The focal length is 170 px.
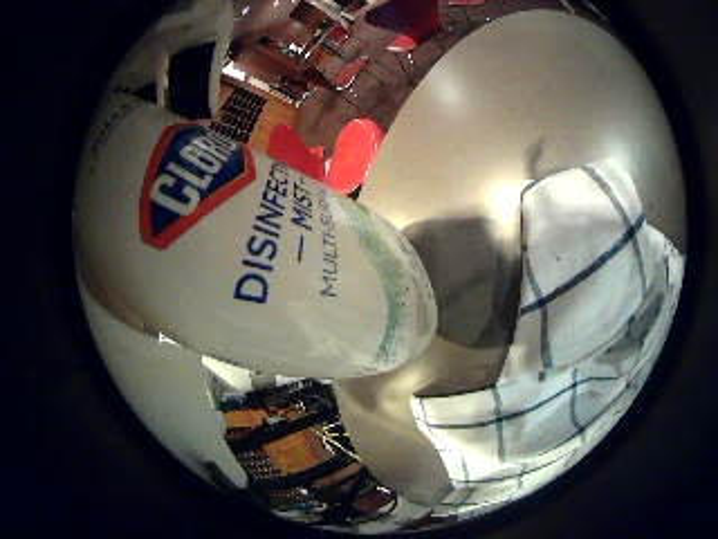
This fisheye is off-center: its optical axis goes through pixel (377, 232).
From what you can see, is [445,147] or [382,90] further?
[382,90]

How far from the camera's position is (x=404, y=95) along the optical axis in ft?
3.84

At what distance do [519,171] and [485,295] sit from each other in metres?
0.12

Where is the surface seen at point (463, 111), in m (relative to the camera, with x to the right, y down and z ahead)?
(0.105, -0.144, 0.175)

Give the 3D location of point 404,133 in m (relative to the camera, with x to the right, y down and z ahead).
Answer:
(0.035, -0.133, 0.226)

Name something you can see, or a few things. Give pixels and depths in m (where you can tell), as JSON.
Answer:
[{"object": "spray bottle", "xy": [259, 259]}, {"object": "pale table", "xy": [494, 124], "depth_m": 0.147}, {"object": "white cloth", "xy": [573, 315]}]

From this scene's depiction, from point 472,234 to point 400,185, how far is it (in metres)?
0.11

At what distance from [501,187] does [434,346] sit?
165mm

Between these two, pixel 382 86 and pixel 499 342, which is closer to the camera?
pixel 499 342

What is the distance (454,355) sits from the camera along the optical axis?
0.400ft

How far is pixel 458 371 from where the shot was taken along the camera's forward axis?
113 mm

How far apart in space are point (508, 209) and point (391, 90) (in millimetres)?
1689

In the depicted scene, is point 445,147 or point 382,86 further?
point 382,86

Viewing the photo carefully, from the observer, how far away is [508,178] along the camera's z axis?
13.1 centimetres

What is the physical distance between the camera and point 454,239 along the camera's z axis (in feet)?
0.51

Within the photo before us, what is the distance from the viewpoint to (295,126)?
2.90 metres

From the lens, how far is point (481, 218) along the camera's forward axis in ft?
0.47

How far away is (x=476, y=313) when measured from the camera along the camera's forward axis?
0.406 feet
